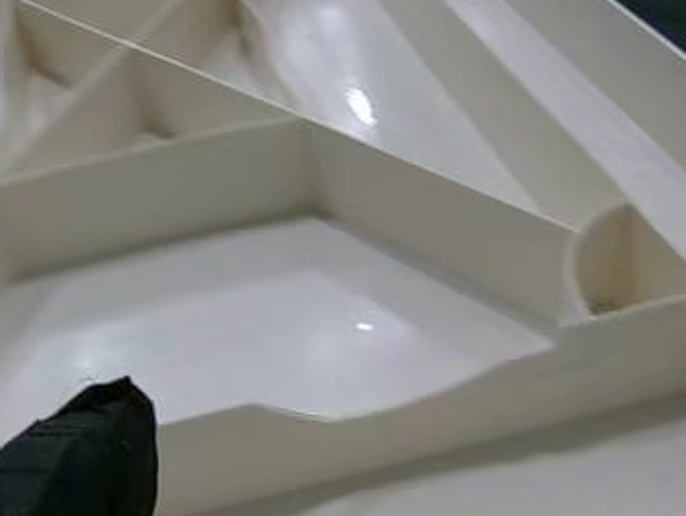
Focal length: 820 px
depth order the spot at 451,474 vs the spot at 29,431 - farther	The spot at 451,474.
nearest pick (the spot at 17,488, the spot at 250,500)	The spot at 17,488.
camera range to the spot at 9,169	197 millimeters.
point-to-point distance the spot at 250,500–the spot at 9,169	109 millimeters.
